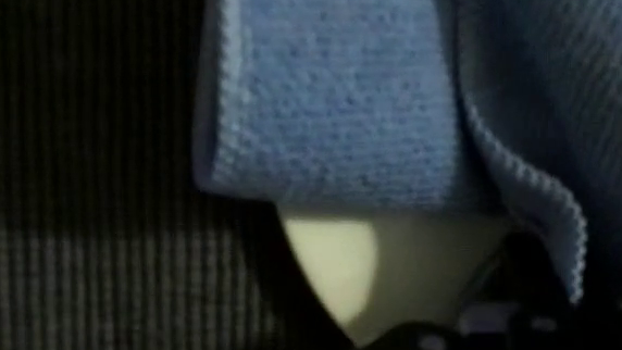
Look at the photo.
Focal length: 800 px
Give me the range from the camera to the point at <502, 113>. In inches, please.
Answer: 5.7
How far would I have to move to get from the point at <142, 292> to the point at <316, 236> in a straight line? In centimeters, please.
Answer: 3.8
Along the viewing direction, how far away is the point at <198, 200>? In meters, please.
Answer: 0.167
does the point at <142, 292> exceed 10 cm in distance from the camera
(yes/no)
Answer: yes
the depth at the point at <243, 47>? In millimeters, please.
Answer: 139
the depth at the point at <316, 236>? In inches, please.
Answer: 6.4
